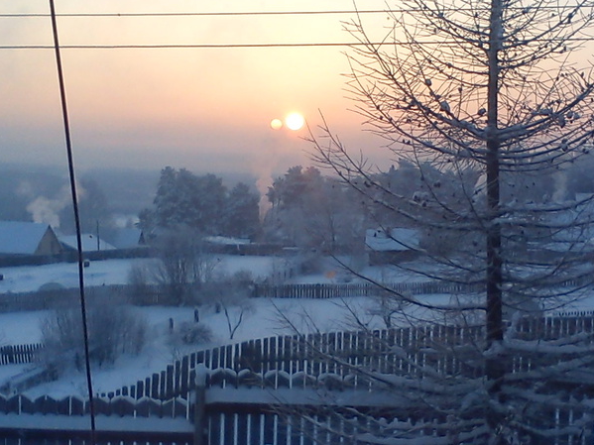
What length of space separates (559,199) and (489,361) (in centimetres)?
130

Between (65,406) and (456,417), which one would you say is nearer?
(456,417)

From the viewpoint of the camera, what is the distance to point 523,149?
5772 millimetres

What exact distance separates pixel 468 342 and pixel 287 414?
5.17 feet

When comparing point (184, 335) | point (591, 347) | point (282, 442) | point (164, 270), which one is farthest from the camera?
point (164, 270)

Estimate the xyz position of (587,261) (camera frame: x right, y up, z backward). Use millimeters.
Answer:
(2105, -280, -5834)

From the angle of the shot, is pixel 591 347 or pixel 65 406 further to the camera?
pixel 65 406

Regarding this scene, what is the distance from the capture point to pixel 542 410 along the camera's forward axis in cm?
611

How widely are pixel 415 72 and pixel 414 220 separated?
3.39 ft

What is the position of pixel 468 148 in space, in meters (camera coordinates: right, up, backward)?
(1.21, 0.53, -5.77)

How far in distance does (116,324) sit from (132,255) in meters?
5.05

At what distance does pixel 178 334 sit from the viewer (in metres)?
17.9

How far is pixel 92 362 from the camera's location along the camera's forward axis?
1617 cm

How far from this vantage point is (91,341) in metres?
16.5

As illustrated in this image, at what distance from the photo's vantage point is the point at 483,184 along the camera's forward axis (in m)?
5.94

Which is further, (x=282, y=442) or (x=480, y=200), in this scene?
(x=282, y=442)

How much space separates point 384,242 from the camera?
21.6 feet

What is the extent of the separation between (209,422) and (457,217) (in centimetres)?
305

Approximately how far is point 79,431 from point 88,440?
186mm

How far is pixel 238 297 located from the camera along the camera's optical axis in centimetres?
1921

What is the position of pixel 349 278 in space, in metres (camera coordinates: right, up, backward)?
(0.45, -0.48, -6.99)

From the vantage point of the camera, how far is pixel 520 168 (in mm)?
5916

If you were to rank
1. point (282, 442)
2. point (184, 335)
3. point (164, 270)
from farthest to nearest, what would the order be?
point (164, 270)
point (184, 335)
point (282, 442)
